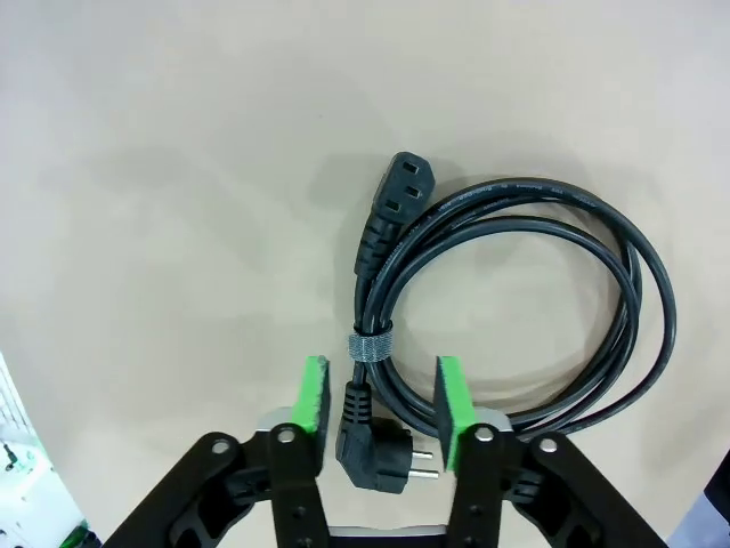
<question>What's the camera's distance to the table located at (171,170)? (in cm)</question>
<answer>17.1 cm.</answer>
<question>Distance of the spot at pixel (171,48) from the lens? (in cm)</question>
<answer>15.0 cm.</answer>
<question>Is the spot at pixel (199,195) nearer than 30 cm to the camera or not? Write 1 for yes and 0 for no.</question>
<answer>1</answer>
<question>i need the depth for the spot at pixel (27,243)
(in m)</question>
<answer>0.188 m.</answer>
